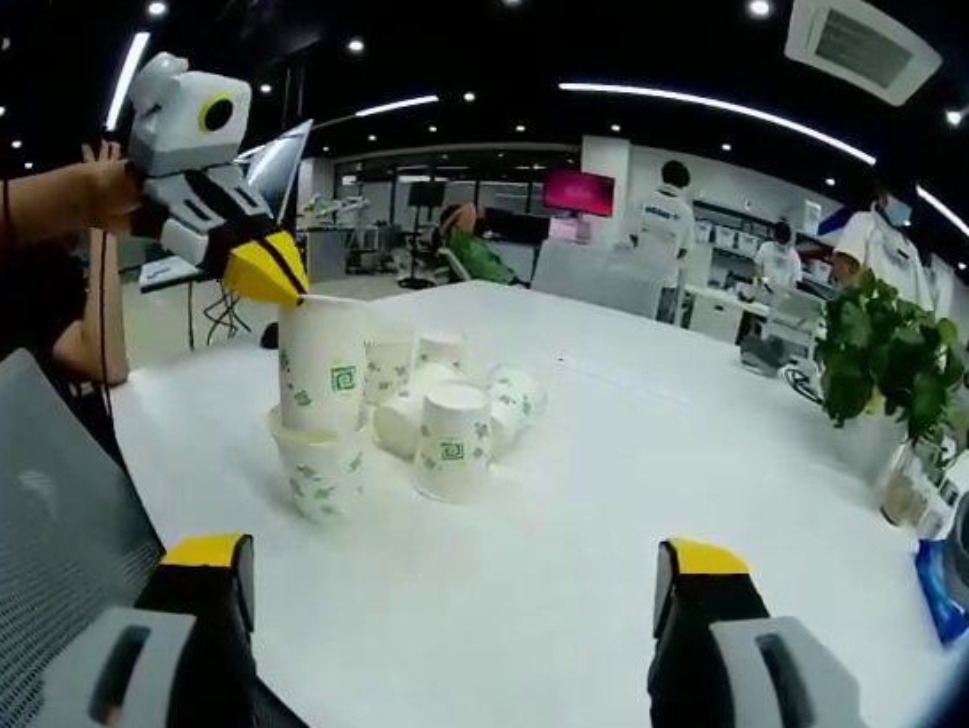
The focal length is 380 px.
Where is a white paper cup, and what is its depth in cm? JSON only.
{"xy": [453, 460], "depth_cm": 28.8}
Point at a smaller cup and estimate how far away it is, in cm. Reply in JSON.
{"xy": [515, 389], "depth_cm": 37.1}
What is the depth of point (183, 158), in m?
0.166
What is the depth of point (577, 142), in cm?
430.0
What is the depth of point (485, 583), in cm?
22.3
